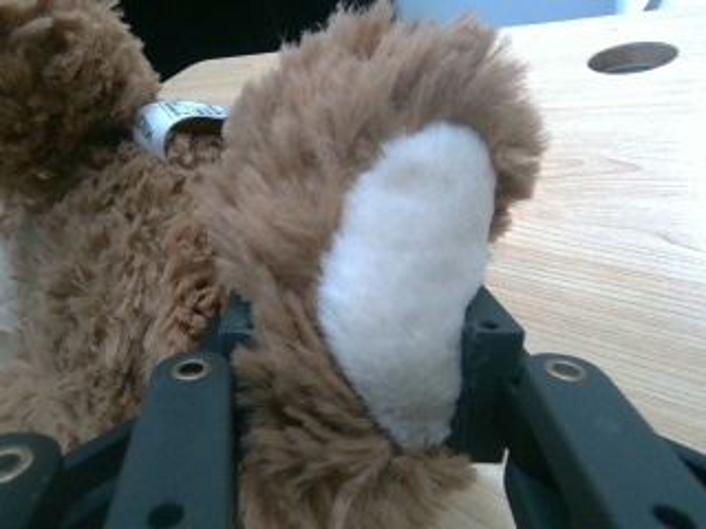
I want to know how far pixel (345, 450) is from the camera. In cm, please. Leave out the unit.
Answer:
8.0
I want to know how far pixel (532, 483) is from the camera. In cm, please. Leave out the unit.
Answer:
7.1
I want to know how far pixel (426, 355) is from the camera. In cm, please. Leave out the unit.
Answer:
8.0
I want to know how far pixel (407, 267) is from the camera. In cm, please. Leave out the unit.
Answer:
8.0
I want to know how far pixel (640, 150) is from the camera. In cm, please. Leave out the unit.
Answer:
26.1
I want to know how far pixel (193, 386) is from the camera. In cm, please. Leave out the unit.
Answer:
6.8
